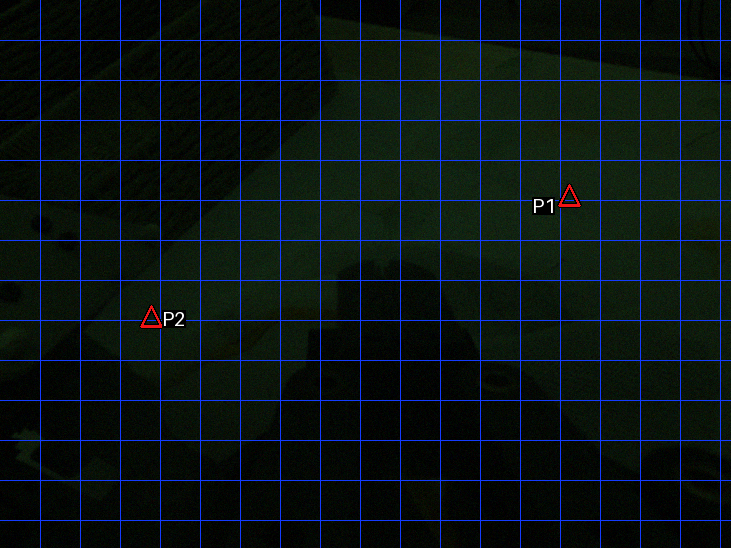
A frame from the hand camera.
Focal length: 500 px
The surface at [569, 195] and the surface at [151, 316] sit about 277 mm from each other.
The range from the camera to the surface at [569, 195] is 298 mm.
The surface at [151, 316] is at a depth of 328 mm.
